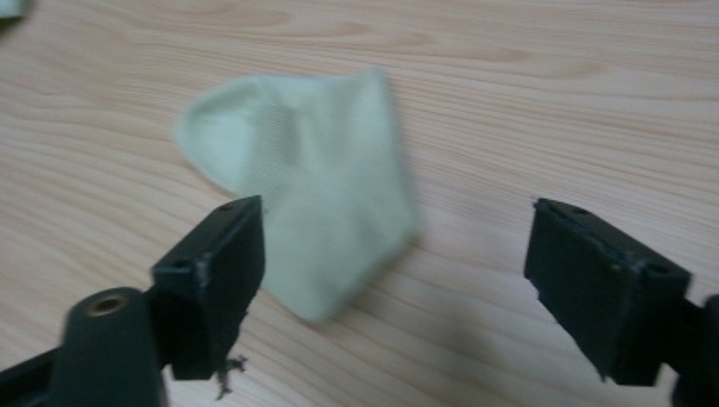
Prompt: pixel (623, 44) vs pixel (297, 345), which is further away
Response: pixel (623, 44)

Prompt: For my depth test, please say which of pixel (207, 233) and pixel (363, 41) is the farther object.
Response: pixel (363, 41)

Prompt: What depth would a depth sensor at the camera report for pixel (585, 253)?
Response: ~75 mm

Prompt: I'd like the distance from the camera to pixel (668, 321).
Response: ~64 mm

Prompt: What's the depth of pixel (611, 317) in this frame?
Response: ~69 mm

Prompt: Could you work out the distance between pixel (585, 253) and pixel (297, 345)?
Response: ~99 mm

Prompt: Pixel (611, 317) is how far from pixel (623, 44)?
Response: ~166 mm

